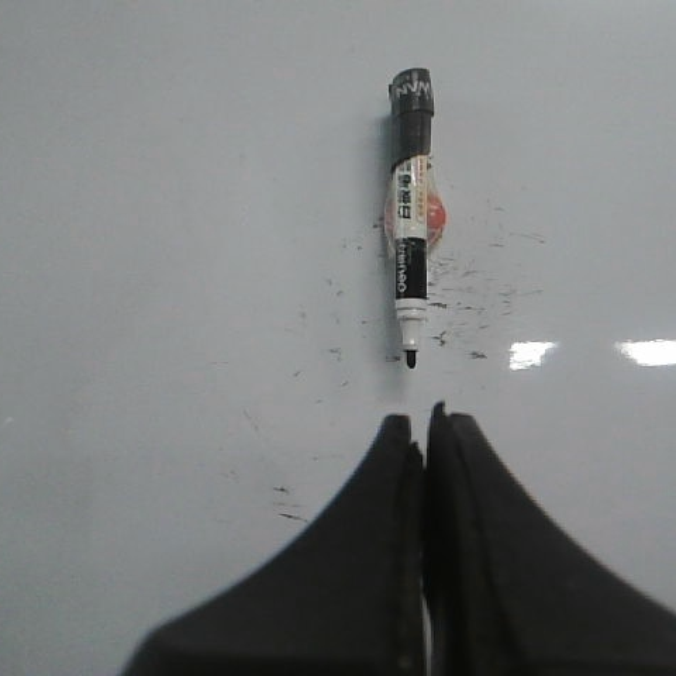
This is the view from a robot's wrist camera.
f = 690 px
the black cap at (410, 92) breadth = 1.8 centimeters.
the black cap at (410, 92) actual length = 4.0 centimeters.
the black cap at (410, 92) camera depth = 31.7 centimeters.
